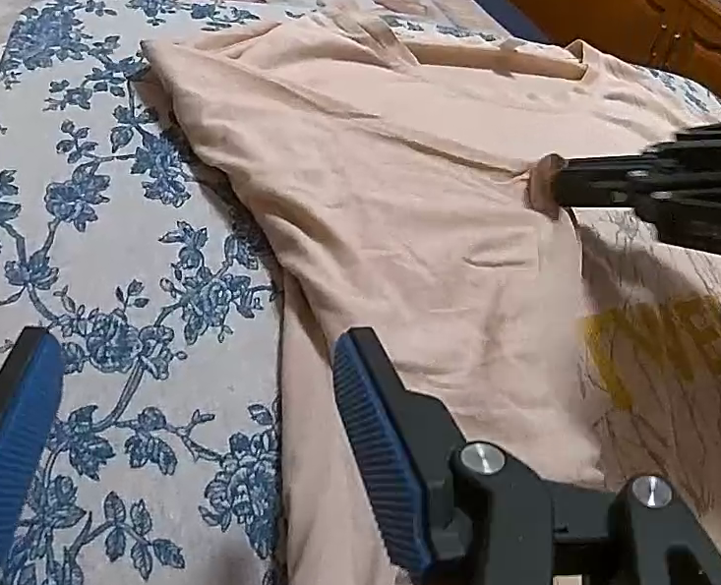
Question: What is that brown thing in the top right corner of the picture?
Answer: It looks like a piece of wooden furniture with a polished brown finish.

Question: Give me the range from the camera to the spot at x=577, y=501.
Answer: 3.4 inches

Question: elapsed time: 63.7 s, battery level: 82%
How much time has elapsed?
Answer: 63.7 s

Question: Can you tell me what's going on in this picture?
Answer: A pale peach garment lies partly folded on a white cover with blue flowers, with a black and blue gripper in front and another black gripper holding the fabric at the right.

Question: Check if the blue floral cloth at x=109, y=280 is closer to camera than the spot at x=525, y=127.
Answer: yes

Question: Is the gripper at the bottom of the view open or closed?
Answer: It's open.

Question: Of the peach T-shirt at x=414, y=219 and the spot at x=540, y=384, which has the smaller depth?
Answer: the spot at x=540, y=384

